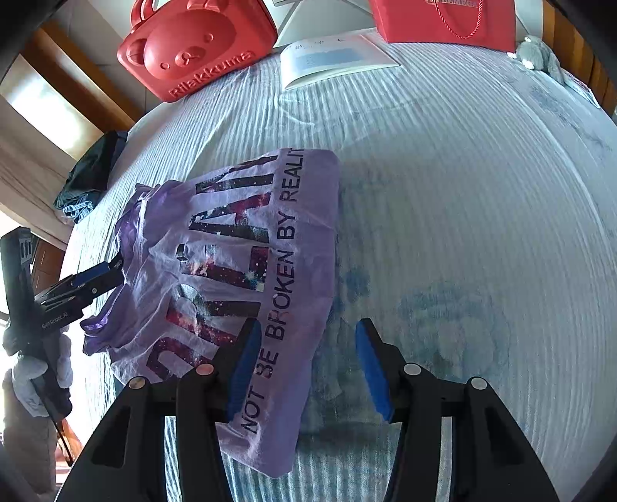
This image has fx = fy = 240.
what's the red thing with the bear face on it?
it's a red rilakkuma bag or case with a handle.
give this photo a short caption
robot grippers folding a purple shirt
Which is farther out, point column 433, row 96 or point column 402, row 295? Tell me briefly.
The farther one is point column 433, row 96.
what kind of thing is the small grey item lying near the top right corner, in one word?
plushie
